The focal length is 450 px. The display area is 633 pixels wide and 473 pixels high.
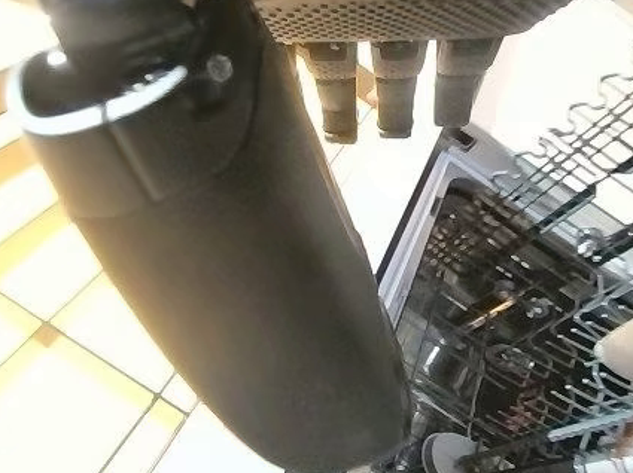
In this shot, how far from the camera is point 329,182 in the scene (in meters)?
0.069

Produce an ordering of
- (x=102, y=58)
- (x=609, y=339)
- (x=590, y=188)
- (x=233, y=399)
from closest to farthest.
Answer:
(x=102, y=58) < (x=233, y=399) < (x=609, y=339) < (x=590, y=188)

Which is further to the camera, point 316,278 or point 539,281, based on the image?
point 539,281

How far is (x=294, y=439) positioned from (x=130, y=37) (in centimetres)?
6.6

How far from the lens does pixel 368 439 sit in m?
0.084

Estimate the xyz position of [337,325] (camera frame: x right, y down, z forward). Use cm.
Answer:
(0.3, 1.4, 7.1)

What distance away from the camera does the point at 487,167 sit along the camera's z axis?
0.581 meters

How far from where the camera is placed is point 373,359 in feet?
0.254

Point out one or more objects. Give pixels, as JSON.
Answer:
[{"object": "rack", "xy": [590, 284]}]

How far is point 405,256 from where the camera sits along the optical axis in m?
0.418

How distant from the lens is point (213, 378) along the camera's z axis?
0.236ft

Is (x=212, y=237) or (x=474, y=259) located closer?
(x=212, y=237)

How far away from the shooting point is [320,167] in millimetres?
67

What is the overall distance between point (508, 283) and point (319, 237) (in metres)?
0.588

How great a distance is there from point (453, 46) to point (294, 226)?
73 mm

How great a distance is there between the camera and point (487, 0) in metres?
0.059

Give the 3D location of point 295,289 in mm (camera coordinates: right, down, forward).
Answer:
(-3, 8, 66)
